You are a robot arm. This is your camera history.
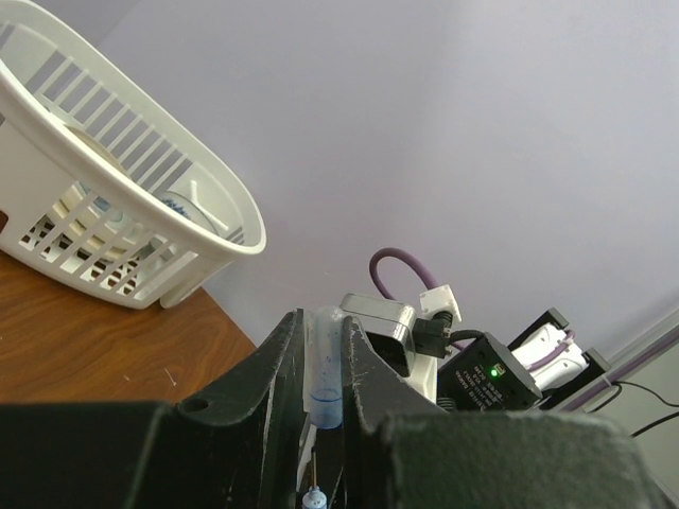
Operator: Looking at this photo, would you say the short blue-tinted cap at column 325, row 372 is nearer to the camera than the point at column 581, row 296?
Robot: yep
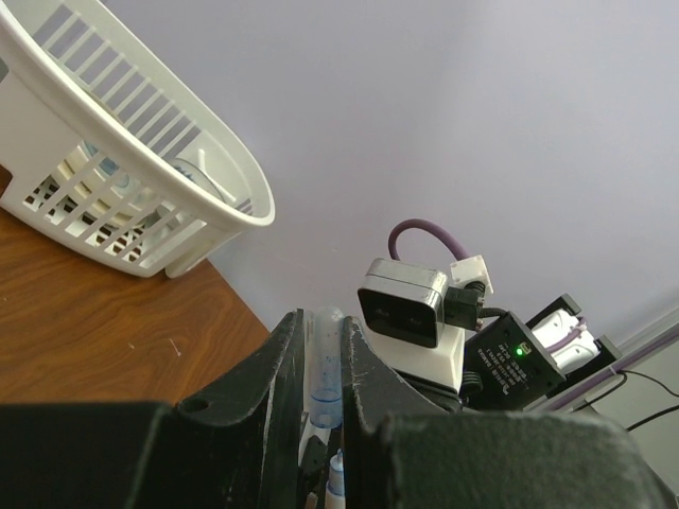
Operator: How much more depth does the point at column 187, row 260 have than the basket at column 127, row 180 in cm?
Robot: 11.2 cm
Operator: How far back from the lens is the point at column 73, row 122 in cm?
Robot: 35.7 cm
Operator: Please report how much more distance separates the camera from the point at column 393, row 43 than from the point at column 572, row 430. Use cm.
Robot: 63.3 cm
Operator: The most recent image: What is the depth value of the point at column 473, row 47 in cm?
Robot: 65.3 cm
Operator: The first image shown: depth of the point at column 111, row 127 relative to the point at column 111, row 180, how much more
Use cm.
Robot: 25.3 cm
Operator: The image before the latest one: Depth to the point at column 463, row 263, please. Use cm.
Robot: 73.1 cm
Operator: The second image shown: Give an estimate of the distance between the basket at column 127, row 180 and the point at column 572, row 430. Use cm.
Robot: 47.2 cm
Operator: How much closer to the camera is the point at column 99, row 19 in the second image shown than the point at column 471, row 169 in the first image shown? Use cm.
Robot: 14.5 cm
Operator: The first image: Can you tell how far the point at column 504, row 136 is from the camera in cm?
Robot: 68.8 cm
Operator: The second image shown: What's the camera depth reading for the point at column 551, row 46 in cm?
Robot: 63.8 cm
